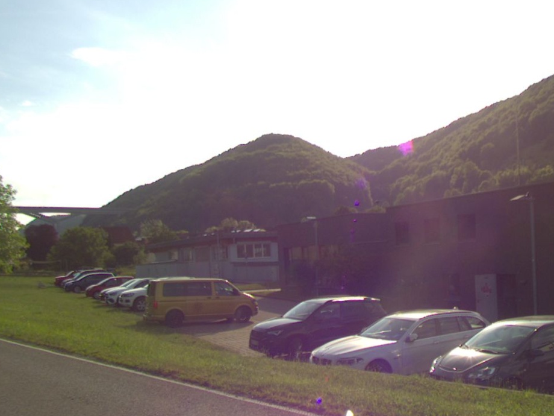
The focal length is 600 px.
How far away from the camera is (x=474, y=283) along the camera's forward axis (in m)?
27.0

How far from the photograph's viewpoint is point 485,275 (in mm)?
25595

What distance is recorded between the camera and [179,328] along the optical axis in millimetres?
25167

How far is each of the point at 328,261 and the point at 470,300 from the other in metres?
8.96

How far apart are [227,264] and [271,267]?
8.92 metres

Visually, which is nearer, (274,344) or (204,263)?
(274,344)

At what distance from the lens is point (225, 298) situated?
1025 inches

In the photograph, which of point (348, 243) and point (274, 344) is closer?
point (274, 344)

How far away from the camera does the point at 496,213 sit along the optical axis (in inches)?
1015

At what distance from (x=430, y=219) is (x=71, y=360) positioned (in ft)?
76.8

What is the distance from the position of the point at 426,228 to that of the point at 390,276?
395cm

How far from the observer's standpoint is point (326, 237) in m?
39.6

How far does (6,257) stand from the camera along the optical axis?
37562 mm

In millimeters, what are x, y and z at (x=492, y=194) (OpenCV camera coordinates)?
(9631, -591, 25984)

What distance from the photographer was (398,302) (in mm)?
32336

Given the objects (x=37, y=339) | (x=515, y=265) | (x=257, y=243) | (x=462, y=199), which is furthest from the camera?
(x=257, y=243)

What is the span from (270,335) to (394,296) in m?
17.8

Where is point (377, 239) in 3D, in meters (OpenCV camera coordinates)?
(6.37, 1.93, 37.32)

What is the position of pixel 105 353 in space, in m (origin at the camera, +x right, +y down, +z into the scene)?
(-2.78, 2.33, 10.02)

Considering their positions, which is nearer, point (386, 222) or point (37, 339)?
point (37, 339)

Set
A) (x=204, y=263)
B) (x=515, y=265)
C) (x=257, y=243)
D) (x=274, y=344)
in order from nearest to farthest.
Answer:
(x=274, y=344) < (x=515, y=265) < (x=257, y=243) < (x=204, y=263)

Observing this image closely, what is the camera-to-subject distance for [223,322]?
2723cm

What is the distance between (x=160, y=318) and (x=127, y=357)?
15614 millimetres
